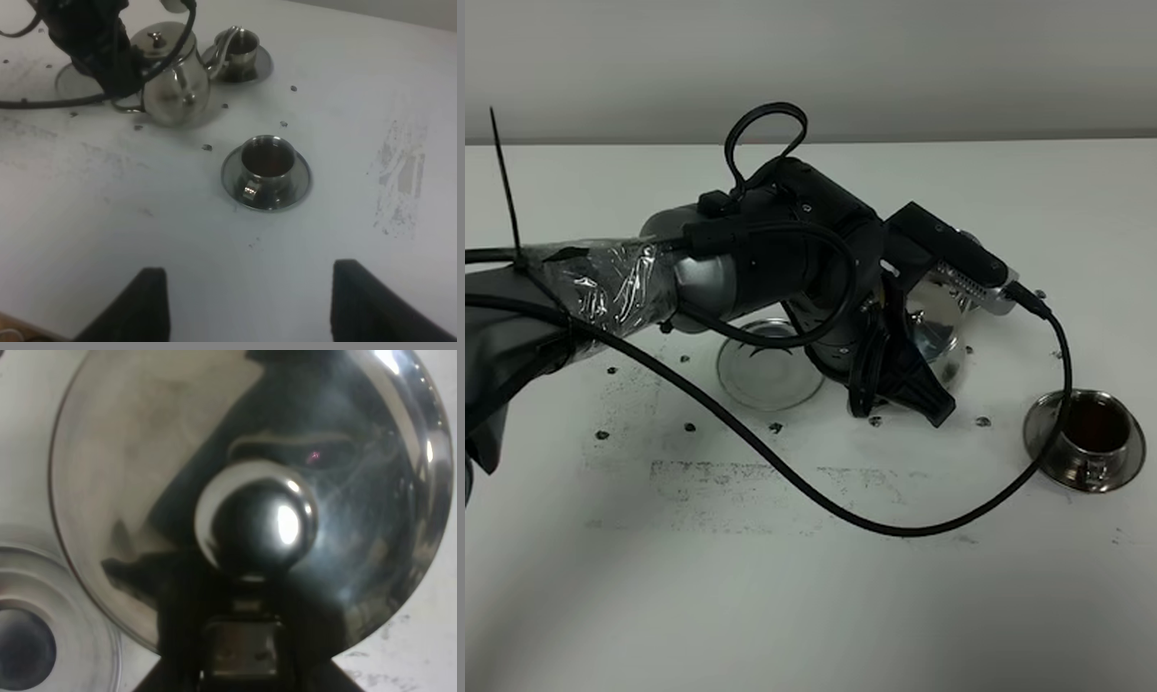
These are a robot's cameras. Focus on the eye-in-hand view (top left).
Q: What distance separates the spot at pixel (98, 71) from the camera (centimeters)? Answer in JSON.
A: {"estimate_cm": 40.7}
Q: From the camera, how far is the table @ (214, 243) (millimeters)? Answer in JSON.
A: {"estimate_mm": 414}
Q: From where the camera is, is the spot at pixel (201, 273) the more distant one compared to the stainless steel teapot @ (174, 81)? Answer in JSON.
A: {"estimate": false}
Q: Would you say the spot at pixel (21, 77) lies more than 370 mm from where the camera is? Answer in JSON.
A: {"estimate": true}
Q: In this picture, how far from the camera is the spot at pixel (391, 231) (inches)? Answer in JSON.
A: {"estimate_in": 16.7}
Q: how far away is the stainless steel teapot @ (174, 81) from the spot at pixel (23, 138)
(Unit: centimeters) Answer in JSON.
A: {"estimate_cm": 19.3}
